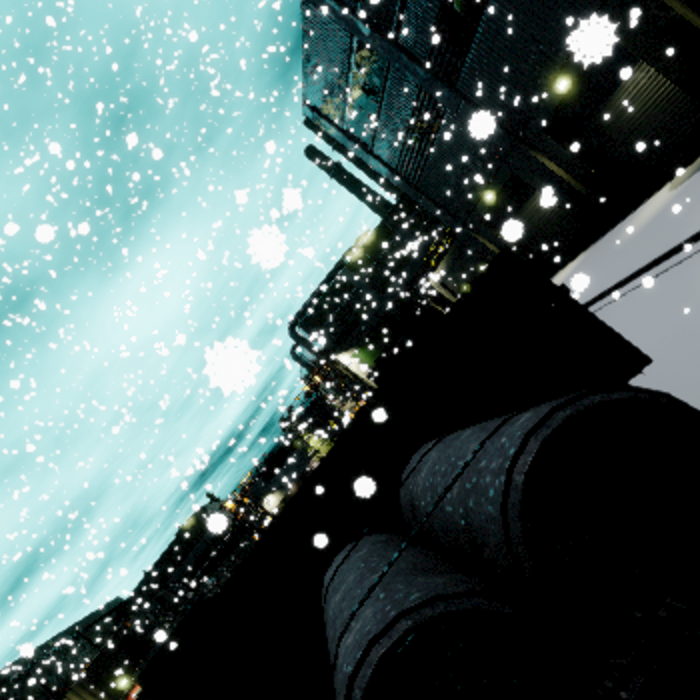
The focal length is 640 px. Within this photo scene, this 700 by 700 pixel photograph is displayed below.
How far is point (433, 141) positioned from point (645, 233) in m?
12.3

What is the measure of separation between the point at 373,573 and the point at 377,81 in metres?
28.6

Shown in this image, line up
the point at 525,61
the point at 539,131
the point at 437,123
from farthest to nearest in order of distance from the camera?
the point at 437,123, the point at 539,131, the point at 525,61

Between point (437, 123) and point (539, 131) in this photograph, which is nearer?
point (539, 131)

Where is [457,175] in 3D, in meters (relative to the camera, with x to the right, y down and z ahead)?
(4.71, -7.53, 30.18)

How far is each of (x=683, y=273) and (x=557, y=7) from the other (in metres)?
9.81

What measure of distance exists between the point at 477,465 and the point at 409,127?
28.9 meters

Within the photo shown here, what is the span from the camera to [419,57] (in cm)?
2559

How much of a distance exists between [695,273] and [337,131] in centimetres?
2353

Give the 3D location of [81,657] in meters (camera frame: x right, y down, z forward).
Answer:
(-19.98, 22.78, 43.93)

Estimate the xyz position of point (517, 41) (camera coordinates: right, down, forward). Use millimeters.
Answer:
(5160, -9412, 21865)

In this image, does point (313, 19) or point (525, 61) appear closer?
point (525, 61)

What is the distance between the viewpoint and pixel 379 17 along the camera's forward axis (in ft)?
83.8

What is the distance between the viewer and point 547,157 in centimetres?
2521

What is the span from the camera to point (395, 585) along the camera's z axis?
8.05 ft

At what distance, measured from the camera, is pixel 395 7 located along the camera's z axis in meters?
24.5

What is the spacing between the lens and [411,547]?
3.44 metres

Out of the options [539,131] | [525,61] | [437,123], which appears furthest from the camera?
[437,123]

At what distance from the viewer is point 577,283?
6220 mm

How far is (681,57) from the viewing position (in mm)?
18547

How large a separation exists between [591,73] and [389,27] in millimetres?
8007

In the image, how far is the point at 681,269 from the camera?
1461 cm
